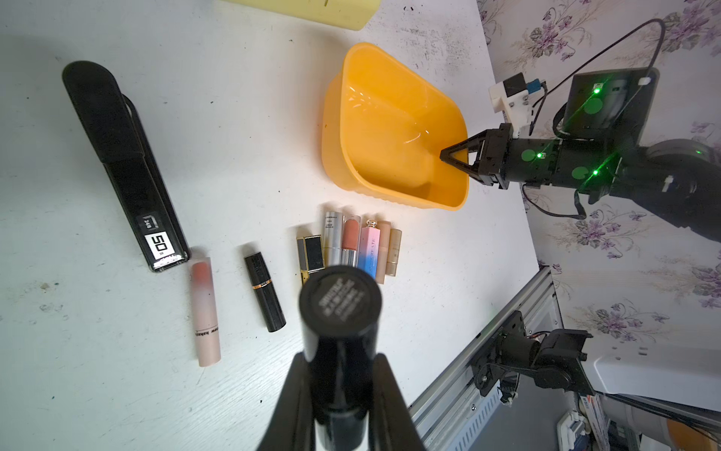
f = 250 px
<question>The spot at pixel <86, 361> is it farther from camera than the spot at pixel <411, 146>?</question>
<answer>no</answer>
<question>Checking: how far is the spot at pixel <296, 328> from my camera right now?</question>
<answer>roughly 29 centimeters</answer>
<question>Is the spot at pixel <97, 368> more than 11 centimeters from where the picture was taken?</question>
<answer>yes</answer>
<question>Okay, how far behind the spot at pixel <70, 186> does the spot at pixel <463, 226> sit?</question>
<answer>roughly 30 centimeters</answer>
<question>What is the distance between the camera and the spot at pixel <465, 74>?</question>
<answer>roughly 56 centimeters</answer>
